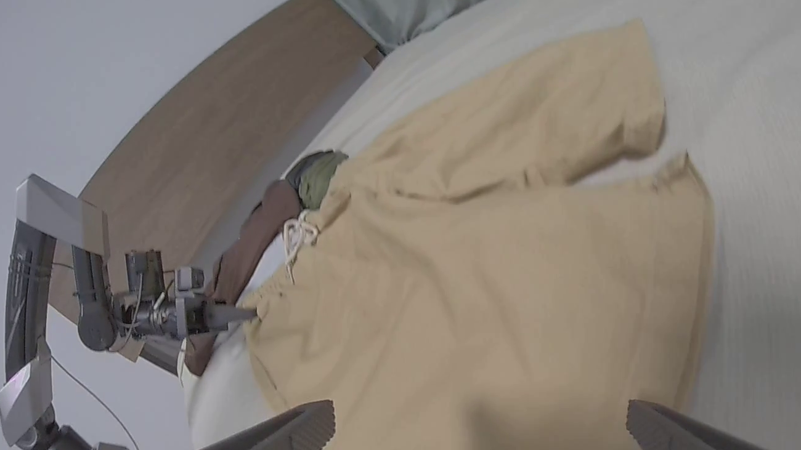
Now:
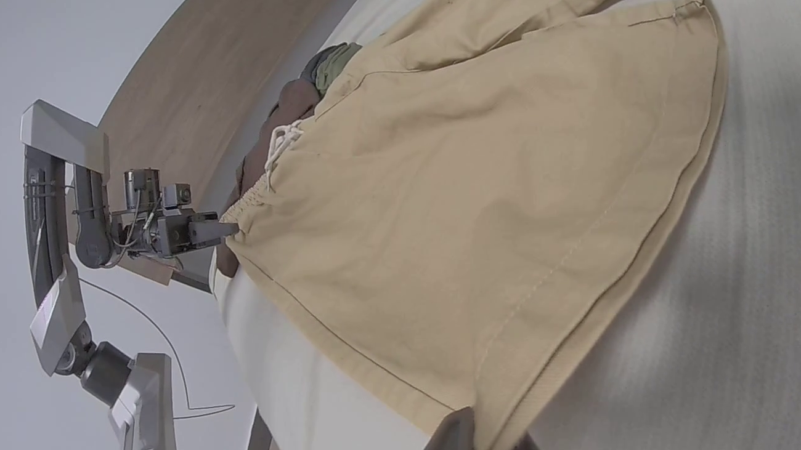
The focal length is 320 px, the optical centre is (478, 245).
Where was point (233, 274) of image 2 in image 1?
[200, 374]
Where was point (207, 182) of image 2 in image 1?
[186, 264]
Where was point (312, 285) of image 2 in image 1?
hidden
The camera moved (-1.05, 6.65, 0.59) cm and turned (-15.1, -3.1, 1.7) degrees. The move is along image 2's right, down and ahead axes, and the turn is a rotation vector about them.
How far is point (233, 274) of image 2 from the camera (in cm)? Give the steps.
Same point in image 1: (200, 374)
Lens distortion: too large to triangulate
Estimated depth ≈ 51.3 cm
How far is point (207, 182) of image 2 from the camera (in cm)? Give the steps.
Same point in image 1: (186, 264)
Lens distortion: too large to triangulate
Estimated depth ≈ 75.0 cm
